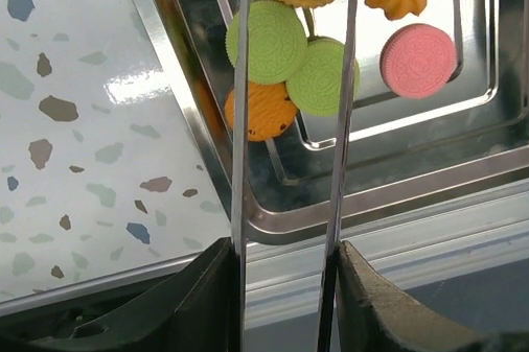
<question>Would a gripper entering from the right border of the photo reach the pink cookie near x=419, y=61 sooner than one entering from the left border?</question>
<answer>Yes</answer>
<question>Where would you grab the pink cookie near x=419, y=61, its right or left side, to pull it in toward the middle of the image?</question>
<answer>Left</answer>
